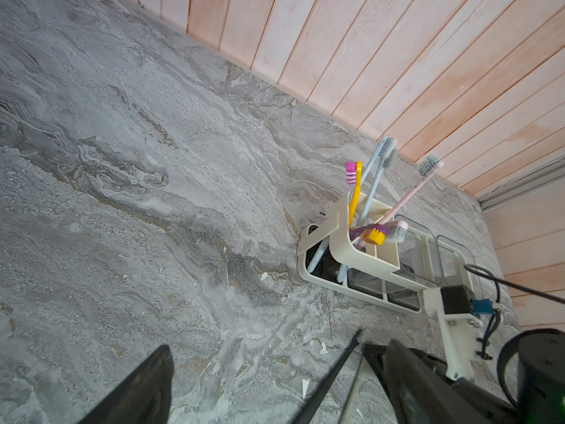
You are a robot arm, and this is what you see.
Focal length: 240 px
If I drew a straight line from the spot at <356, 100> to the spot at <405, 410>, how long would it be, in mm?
Approx. 560 mm.
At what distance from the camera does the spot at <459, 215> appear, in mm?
Approx. 604 mm.
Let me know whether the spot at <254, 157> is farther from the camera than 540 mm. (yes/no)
No.
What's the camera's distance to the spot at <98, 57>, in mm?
Approx. 342 mm.
